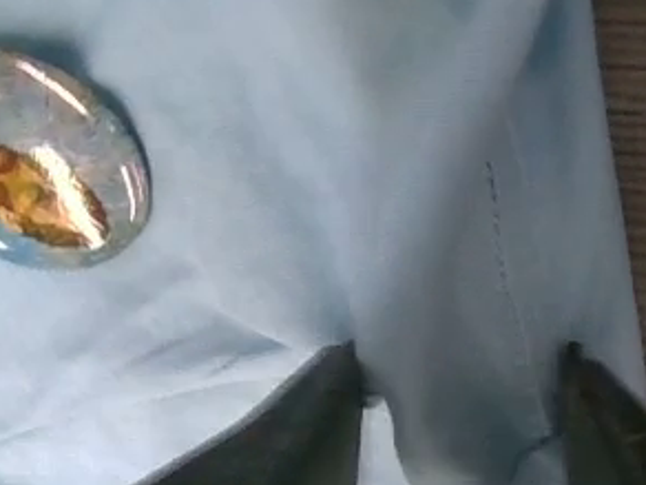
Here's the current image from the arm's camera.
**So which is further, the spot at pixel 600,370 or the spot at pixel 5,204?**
The spot at pixel 5,204 sits farther back.

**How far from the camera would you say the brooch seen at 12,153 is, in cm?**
16.2 cm, roughly.

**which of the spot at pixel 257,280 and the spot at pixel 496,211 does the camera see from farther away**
I think the spot at pixel 257,280.

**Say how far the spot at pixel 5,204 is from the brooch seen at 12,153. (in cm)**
Approximately 1.0 cm.

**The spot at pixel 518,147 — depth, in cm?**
13.3 cm, roughly.

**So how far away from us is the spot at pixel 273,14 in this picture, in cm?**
Estimated at 13.5 cm.

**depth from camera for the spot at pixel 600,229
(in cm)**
Roughly 13.6 cm from the viewpoint.

